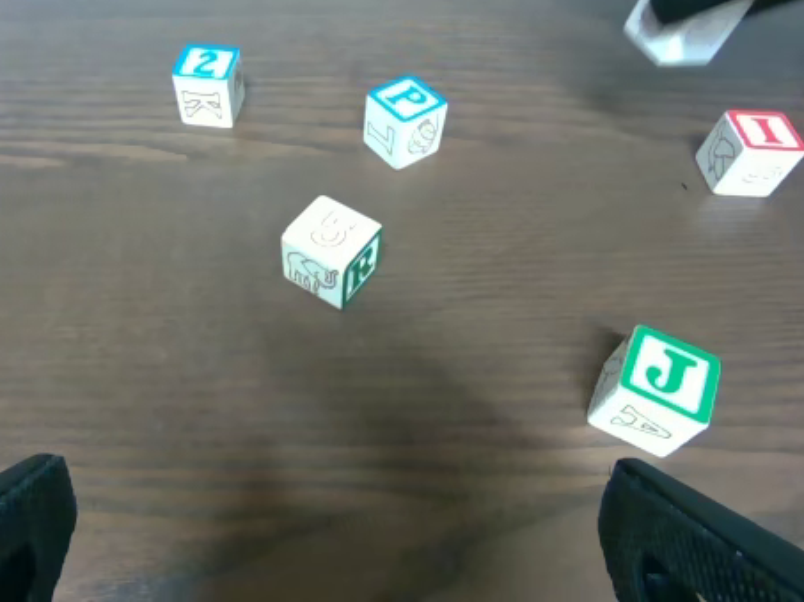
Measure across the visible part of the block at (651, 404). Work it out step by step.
Physical size: about 4.1 cm
Edges: (634, 445), (680, 341)
Size in pixels = sqrt((680 - 634)^2 + (445 - 341)^2) = 114 px
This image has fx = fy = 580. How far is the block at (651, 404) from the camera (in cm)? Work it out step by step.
Distance = focal length * physical size / size in pixels = 580 * 4.1 / 114 = 20.9 cm
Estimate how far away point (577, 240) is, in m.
0.271
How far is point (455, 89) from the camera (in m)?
0.339
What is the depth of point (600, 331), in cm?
24.2
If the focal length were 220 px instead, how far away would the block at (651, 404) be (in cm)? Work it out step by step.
Distance = focal length * physical size / size in pixels = 220 * 4.1 / 114 = 7.9 cm
